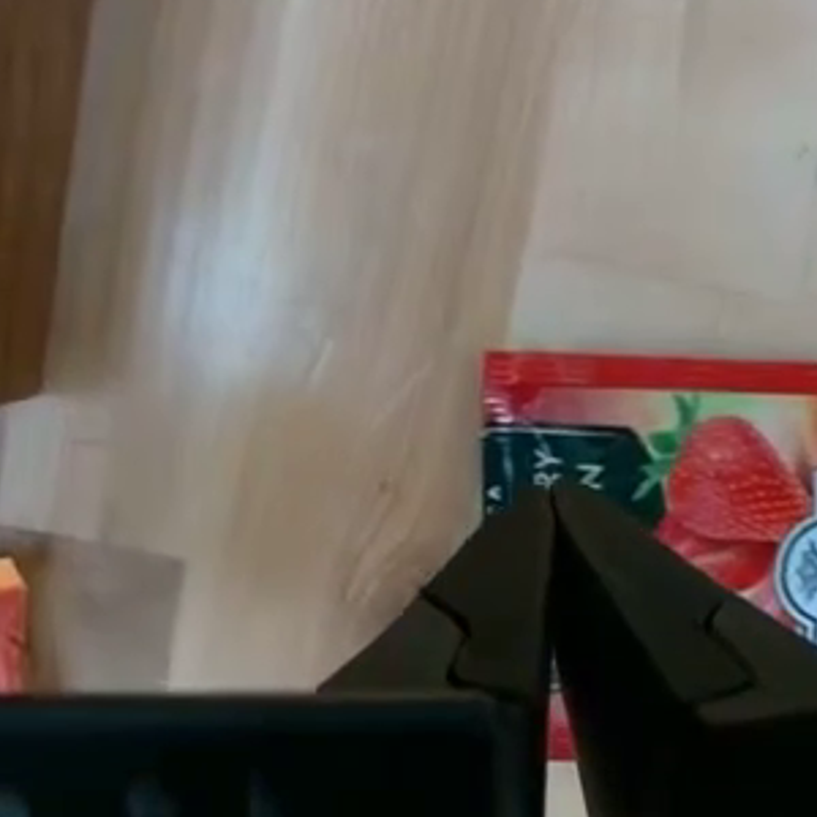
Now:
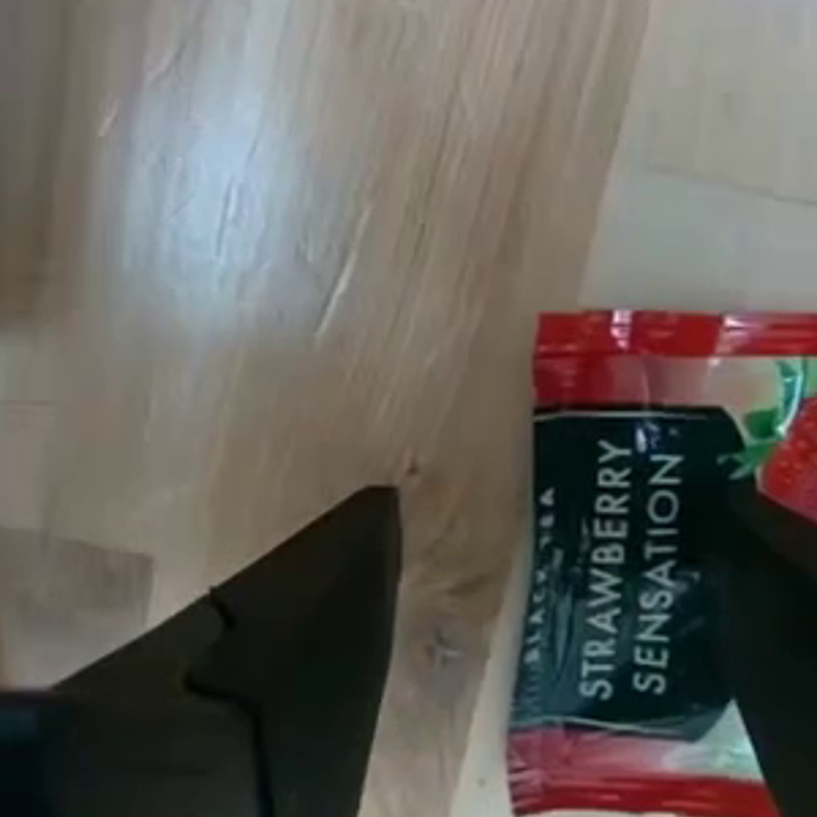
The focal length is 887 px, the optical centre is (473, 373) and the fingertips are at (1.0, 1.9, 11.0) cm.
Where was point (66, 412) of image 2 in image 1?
[121, 449]
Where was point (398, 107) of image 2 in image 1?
[367, 216]
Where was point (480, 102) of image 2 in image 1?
[426, 210]
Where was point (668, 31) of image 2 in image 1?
[559, 158]
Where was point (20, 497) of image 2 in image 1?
[84, 515]
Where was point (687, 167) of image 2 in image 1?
[580, 254]
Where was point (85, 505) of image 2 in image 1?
[134, 520]
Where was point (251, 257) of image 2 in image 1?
[259, 328]
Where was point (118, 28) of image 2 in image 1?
[163, 168]
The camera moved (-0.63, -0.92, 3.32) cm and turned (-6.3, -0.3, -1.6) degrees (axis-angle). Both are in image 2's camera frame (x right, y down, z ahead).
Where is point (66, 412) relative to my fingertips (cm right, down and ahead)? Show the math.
In image 1: (121, 449)
Lens distortion: small
Corrected for the turn = (121, 449) rotated by (6.3, 0.3, 1.6) degrees = (127, 341)
Parallax in y = 341 - 412 = -71 px
Pixels from centre = 341 - 373 = -32 px
Depth = (focal length * move down - pixels from centre * move ahead) / parallax = (887 * (-0.92) - (-32) * 3.32) / (-71) = (-816.04 - (-106.24)) / (-71) = -709.8 / (-71) = 10.0 cm
Right of the camera = (x - centre x) * depth / focal length = (66 - 473) * 10.0 / 887 = -4.6 cm
Down from the camera = (y - centre y) * depth / focal length = (412 - 373) * 10.0 / 887 = 0.4 cm
Offset = (right, down, depth) - fingertips = (-4.6, 0.4, 10.0) - (1.0, 1.9, 11.0) = (-5.6, -1.5, -1.0) cm
Between the fingers? no
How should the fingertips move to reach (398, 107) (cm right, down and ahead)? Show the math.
In image 1: (367, 216)
Lens distortion: small, but the parallax is too slight for a reliable depth
Depth by eye: about 9.4 cm
Right of the camera = (x - centre x) * depth / focal length = (398 - 473) * 9.4 / 887 = -0.8 cm
Down from the camera = (y - centre y) * depth / focal length = (107 - 373) * 9.4 / 887 = -2.8 cm
Offset = (right, down, depth) - fingertips = (-0.8, -2.8, 9.4) - (1.0, 1.9, 11.0) = (-1.8, -4.7, -1.6) cm
Between the fingers? no
